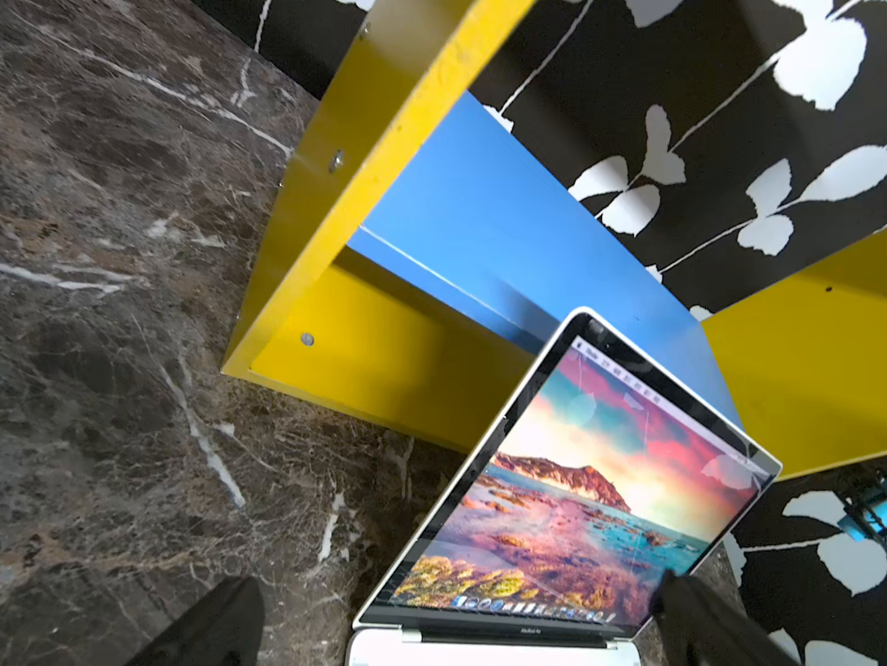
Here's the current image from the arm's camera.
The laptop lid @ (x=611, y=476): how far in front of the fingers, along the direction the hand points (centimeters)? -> Estimated 13.3 centimeters.
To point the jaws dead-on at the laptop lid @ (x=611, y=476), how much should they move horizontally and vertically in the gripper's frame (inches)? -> It's 3.6 inches right and 3.4 inches down in the gripper's frame.
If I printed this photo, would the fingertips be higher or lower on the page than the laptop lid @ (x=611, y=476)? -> In the photo, the fingertips appear lower than the laptop lid @ (x=611, y=476).
